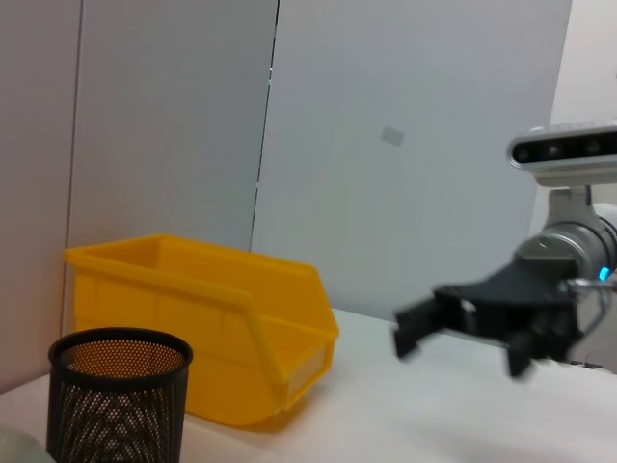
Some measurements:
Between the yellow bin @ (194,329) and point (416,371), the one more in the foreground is the yellow bin @ (194,329).
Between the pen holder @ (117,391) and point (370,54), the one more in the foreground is the pen holder @ (117,391).
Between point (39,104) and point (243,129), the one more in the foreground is point (39,104).
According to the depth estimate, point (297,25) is 33.5 in from the camera.
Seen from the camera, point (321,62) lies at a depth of 33.5 in.
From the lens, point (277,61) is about 34.1 in away.
